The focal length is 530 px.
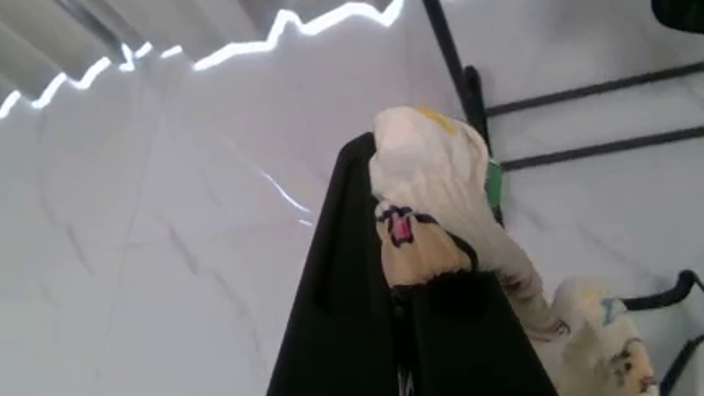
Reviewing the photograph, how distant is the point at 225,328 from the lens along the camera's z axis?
114.2 centimetres

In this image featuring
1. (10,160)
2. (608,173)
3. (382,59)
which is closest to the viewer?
(608,173)

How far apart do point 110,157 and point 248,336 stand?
2.269 ft

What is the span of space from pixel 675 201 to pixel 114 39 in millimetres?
1487

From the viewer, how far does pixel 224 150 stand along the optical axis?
1.331 metres

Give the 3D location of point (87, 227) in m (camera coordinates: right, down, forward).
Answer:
(-0.698, 0.078, 1.376)

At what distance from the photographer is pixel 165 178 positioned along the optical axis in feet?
4.451

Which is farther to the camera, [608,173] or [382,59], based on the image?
[382,59]

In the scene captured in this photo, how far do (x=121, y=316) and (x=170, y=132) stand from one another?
0.491 meters

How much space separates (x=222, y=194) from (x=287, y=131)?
8.74 inches

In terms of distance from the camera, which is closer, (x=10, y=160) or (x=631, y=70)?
(x=631, y=70)

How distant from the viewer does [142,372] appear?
1.153 m

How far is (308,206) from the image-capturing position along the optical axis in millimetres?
1195

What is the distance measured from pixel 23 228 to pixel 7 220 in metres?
0.080

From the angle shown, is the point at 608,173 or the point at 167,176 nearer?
the point at 608,173

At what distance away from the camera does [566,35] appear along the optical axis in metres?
1.150

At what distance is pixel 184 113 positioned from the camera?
1420 mm

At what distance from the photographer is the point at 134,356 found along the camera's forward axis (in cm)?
117.6

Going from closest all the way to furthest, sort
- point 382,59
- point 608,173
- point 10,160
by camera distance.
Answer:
point 608,173 → point 382,59 → point 10,160

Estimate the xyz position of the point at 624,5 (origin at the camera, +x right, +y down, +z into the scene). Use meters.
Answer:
(0.589, -0.415, 1.129)

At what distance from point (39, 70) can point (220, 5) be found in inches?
28.85

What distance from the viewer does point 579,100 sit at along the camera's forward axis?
3.581ft

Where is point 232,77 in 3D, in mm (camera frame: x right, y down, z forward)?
(-326, -328, 1415)
